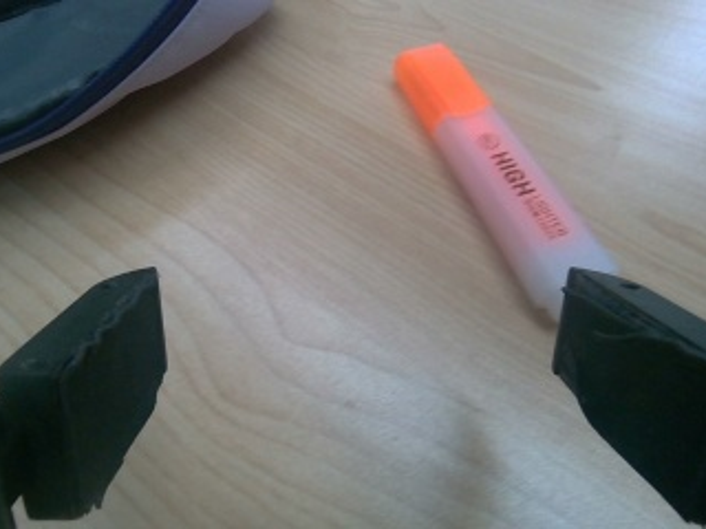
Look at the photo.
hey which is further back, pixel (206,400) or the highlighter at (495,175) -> highlighter at (495,175)
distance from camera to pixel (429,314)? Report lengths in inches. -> 5.9
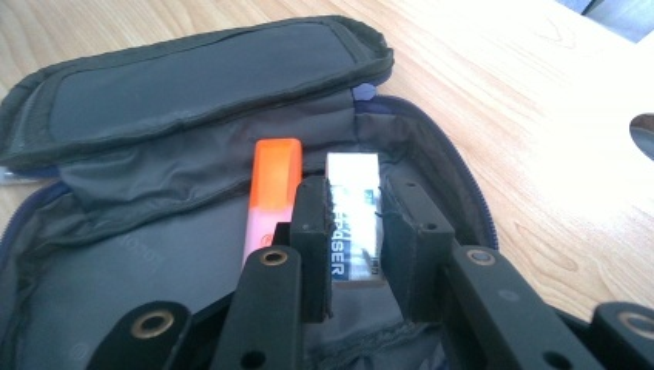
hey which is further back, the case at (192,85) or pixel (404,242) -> case at (192,85)
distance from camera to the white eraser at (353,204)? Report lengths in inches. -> 4.0
